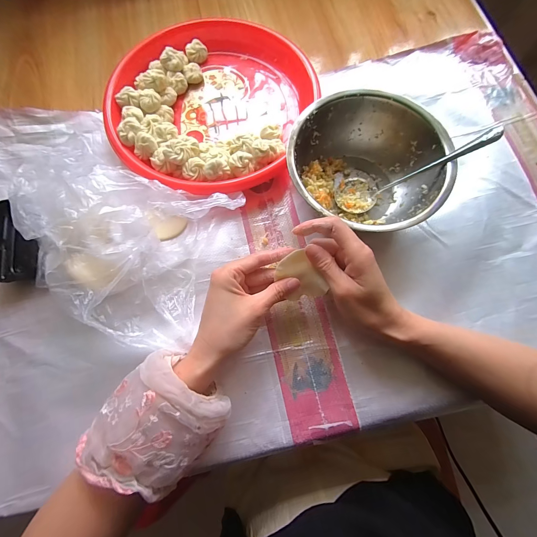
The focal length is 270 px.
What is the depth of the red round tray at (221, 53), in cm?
38.7
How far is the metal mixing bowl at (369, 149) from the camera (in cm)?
34.1
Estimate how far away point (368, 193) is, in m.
0.308
